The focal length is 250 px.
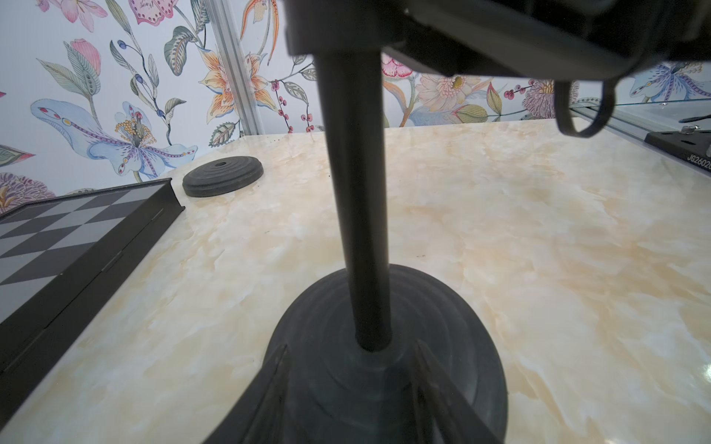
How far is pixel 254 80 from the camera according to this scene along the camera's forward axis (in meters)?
0.643

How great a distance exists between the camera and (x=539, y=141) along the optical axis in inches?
14.17

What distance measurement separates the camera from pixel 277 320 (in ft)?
0.514

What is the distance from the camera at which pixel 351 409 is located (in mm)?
87

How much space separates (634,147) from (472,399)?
401 millimetres

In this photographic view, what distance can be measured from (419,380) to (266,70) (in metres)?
0.706

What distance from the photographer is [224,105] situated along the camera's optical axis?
24.36 inches

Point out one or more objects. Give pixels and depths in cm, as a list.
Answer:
- black-and-grey chessboard (57, 238): 19.8 cm
- loose black ribbed disc (223, 175): 34.2 cm

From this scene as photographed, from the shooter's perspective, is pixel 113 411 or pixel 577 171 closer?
pixel 113 411

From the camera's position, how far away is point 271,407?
72 mm

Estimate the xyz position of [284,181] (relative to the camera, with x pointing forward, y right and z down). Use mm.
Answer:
(350, -95, -46)

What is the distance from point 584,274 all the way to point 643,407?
7.6 centimetres

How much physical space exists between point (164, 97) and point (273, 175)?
1.010 ft

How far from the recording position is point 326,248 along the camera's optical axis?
21.3cm

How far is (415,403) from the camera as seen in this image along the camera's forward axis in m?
0.086

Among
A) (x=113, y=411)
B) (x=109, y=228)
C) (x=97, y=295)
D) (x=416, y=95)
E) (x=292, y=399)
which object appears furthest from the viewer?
(x=416, y=95)

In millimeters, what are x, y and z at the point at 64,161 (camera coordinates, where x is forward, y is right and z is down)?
(350, -404, -71)

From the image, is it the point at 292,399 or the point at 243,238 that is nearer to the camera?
the point at 292,399
